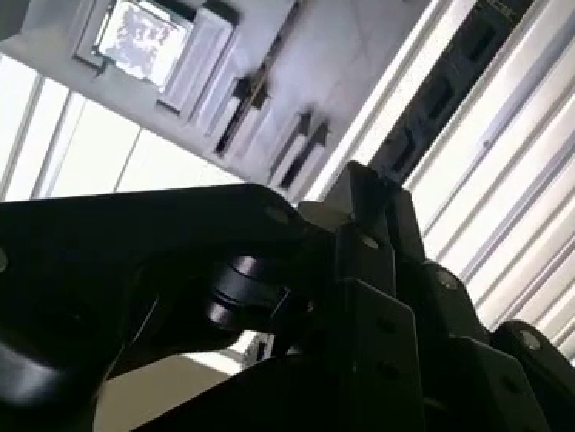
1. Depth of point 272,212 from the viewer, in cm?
11.2
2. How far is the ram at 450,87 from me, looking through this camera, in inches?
5.4
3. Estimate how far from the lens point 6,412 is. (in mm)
70
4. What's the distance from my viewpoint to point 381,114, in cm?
31.3
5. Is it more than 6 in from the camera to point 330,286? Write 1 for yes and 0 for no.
0
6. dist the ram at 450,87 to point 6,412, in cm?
10.9
